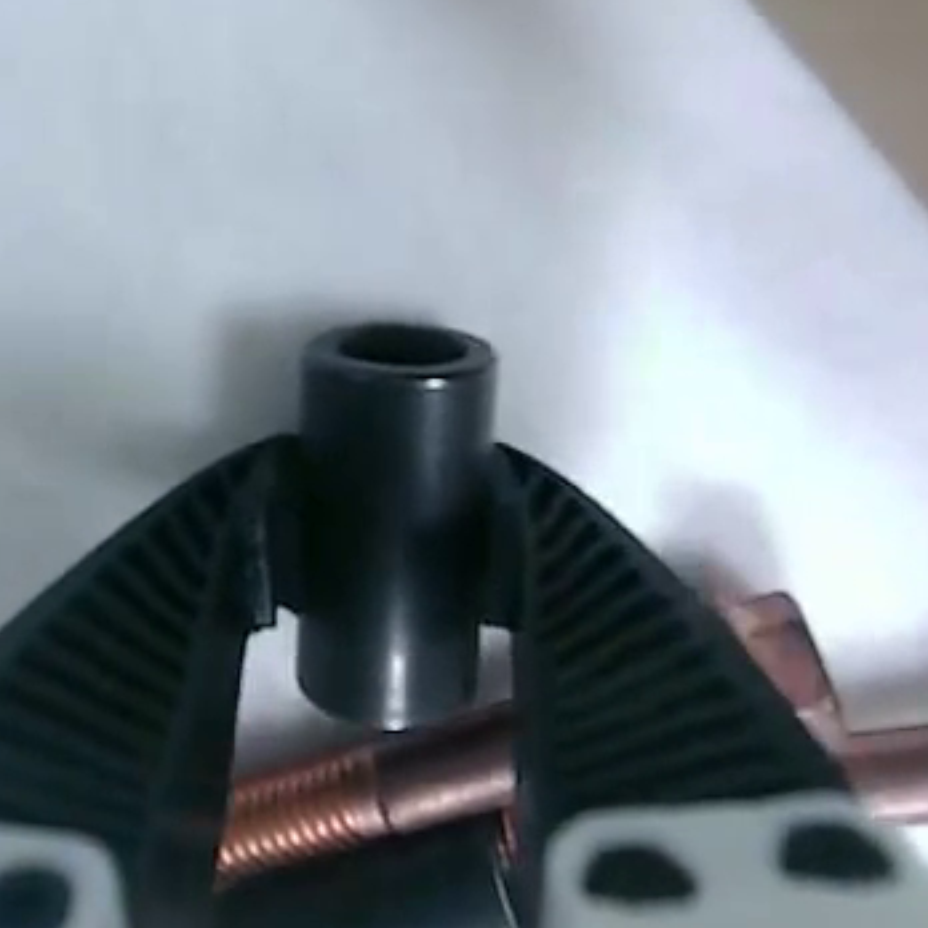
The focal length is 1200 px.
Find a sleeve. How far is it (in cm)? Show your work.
Pixel: (396, 556)
Opposite edges: (394, 729), (406, 324)
Size in the image = √((406 - 394)² + (729 - 324)²) = 405 px
Real size ≈ 4.3 cm
Depth = focal length · real size / size in the image = 1200 · 4.3 / 405 = 12.7 cm
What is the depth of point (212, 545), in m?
0.113
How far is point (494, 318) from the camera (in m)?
0.128
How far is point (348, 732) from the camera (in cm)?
14.9
